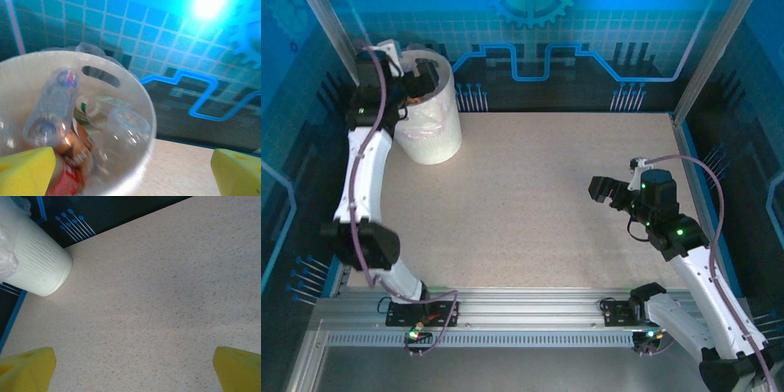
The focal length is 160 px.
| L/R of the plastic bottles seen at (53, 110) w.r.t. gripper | left |
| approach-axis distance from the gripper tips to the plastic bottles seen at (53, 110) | 120 millimeters |
